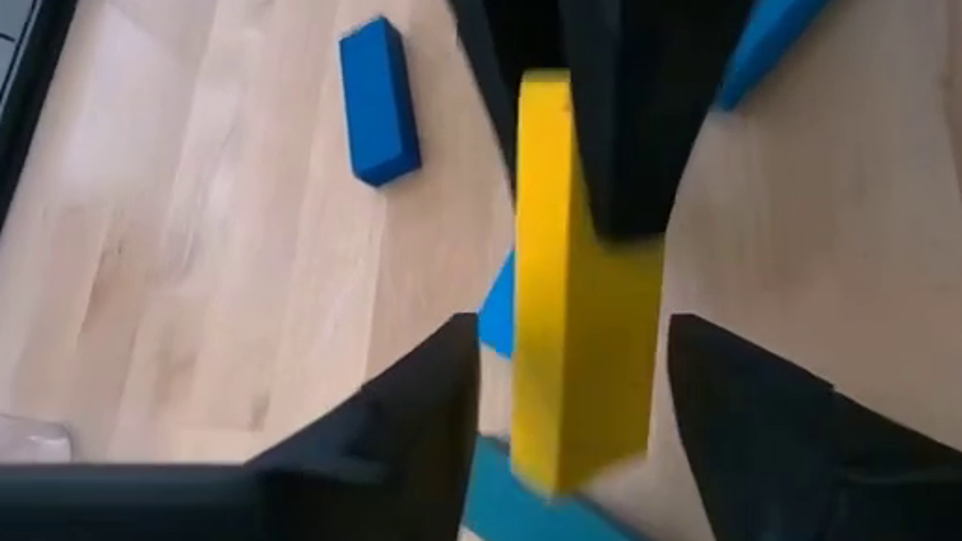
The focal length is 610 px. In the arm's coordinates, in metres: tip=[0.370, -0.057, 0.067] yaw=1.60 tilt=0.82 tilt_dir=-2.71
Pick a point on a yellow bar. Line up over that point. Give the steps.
Yellow bar: pixel (588, 283)
Spot straight below the gripper: (571, 352)
Error right in the picture ≈ 0.005 m
Error up in the picture ≈ 0.011 m
Picture right, in the arm's axes = (cos(yaw), sin(yaw)) = (cos(1.60), sin(1.60)) = (-0.029, 1.000)
Picture up, in the arm's axes = (-sin(yaw), cos(yaw)) = (-1.000, -0.029)
Move = error right × picture right + error up × picture up = 0.005 × (-0.029, 1.000) + 0.011 × (-1.000, -0.029) = (-0.011, 0.005) m
Target = tip + move = (0.370, -0.057) + (-0.011, 0.005) = (0.359, -0.052) m
Length of the move = √((-0.011)² + 0.005²) = 0.012 m
Already lined up (within 0.02 m)? 0.012 < 0.02, so yes
